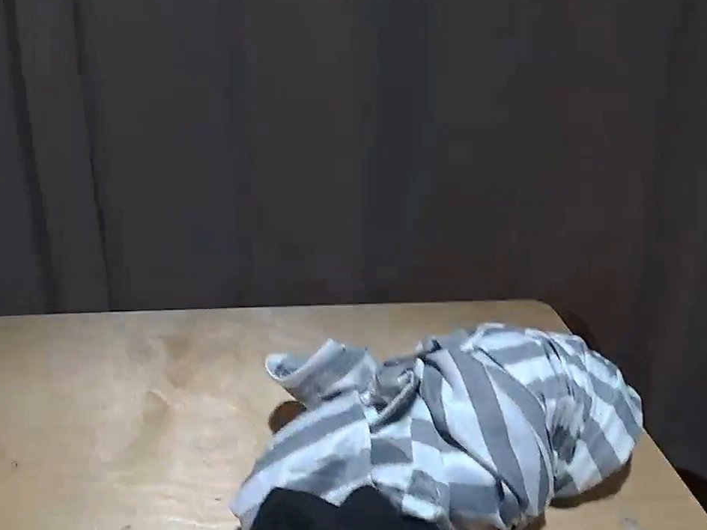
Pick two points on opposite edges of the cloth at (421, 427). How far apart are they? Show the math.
Real span ≈ 21.2 cm
Edges: (285, 427), (640, 428)
Span in pixels = √((640 − 285)² + (428 − 427)²) = 355 px
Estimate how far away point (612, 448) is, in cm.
42.2
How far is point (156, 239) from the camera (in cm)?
107.6
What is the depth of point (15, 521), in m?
0.394
